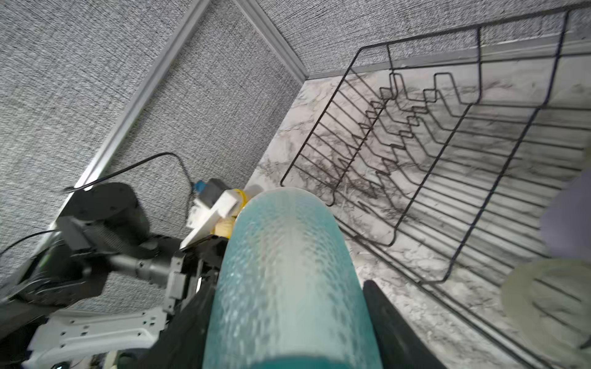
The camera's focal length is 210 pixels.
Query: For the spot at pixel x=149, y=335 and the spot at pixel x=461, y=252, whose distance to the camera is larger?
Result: The spot at pixel x=149, y=335.
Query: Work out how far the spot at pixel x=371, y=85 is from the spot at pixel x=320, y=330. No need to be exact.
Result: 59 centimeters.
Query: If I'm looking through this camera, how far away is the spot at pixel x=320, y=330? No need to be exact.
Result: 6 centimeters.
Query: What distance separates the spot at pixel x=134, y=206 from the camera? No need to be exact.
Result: 25 centimeters.
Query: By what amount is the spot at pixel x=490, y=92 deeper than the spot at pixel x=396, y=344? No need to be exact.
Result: 28 centimeters.
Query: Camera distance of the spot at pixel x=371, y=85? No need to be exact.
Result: 54 centimeters.
